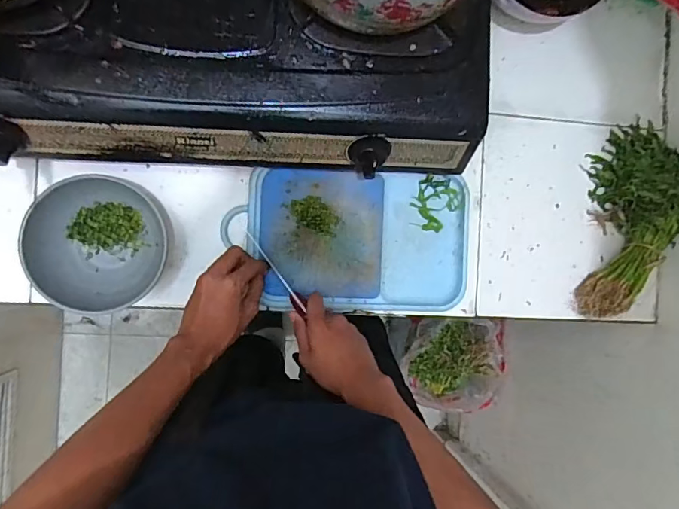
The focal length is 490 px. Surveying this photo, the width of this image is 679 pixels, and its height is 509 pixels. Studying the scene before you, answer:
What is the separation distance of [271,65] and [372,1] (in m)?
0.151

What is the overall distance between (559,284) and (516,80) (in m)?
0.308

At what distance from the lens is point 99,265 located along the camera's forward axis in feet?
2.044

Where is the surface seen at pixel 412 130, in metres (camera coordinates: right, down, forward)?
(0.087, -0.149, 0.587)

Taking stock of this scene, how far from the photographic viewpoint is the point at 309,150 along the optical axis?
0.602 meters

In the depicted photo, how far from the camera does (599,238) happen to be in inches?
29.04

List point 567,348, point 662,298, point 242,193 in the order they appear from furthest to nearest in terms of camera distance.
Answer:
point 567,348
point 662,298
point 242,193

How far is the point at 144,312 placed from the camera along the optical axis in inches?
54.75

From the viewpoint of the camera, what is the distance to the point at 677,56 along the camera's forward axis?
731 mm

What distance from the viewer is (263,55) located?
0.548 metres

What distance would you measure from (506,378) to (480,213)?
24.26 inches

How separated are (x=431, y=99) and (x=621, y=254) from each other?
38.0 cm

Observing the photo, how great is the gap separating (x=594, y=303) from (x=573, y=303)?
29 millimetres

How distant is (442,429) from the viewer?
1.503 m

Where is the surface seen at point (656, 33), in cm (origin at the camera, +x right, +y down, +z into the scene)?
(48.7, -33.9, 74.9)

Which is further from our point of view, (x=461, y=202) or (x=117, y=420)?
(x=461, y=202)

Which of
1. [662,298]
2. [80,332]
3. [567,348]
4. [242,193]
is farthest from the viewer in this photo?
[80,332]

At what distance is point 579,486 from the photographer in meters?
0.894

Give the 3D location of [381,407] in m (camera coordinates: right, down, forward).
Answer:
(0.045, 0.164, 0.525)

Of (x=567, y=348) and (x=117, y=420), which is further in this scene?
(x=567, y=348)

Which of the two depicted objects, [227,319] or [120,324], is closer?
[227,319]

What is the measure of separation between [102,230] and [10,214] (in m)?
0.128

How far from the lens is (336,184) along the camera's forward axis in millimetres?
660
